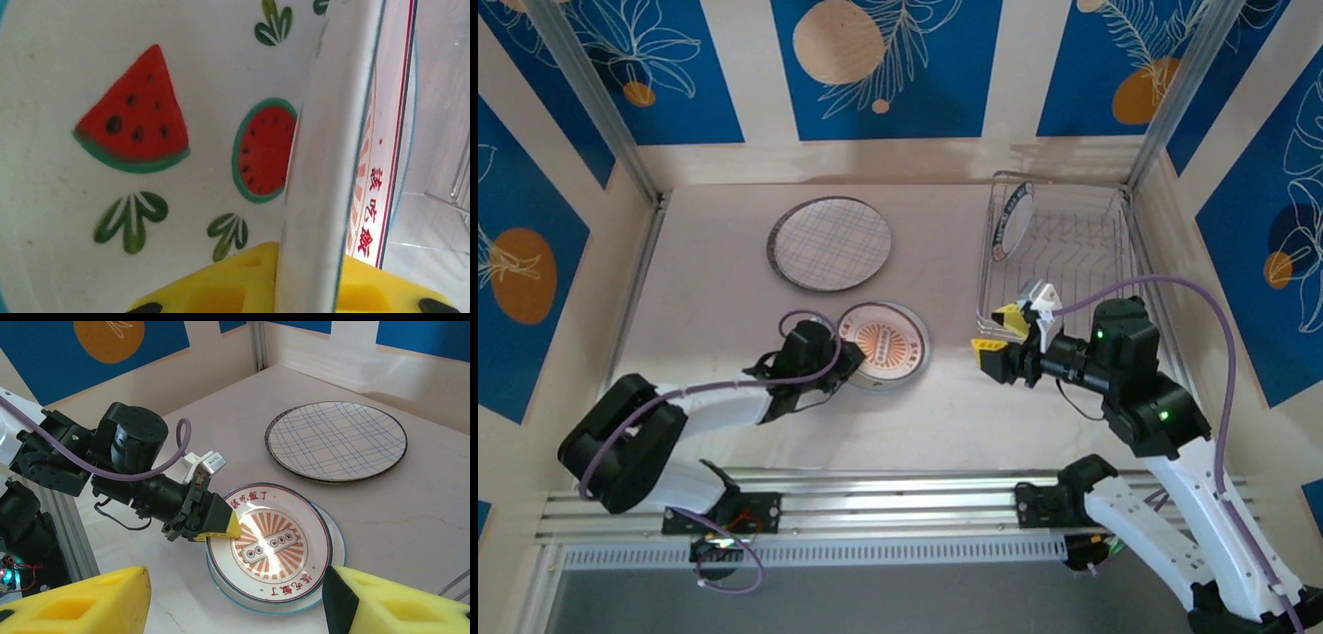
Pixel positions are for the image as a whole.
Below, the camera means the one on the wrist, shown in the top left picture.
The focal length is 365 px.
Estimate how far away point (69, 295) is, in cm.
9.5
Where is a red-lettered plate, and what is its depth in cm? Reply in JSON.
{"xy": [330, 138], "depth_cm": 5.6}
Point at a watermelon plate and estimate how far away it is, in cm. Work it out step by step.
Location: (127, 91)
Edges: (112, 86), (183, 153)
Size in the image = sqrt((183 - 112)**2 + (153 - 86)**2) = 98 px
Real size ~ 2.9 cm
Depth = focal length * real size / size in the image = 365 * 2.9 / 98 = 10.8 cm
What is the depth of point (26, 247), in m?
0.085
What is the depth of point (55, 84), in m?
0.087
